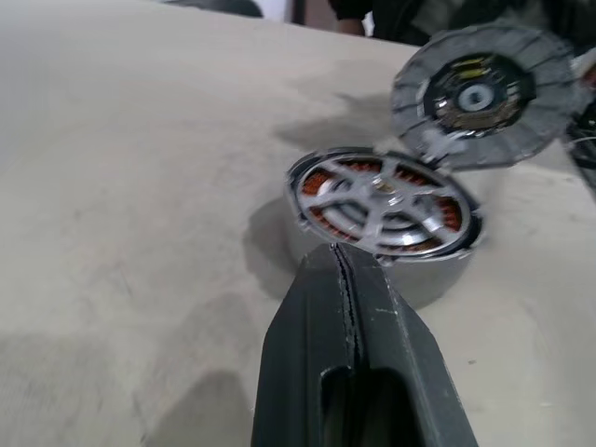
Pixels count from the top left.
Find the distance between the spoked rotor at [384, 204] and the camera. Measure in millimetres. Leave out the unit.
165
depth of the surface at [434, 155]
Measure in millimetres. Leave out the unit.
192
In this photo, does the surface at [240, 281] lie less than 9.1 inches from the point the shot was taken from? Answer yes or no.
Yes
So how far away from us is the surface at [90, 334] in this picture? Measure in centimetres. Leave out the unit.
12.9
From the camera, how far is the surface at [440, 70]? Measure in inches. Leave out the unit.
7.6
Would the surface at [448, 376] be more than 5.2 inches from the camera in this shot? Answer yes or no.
No
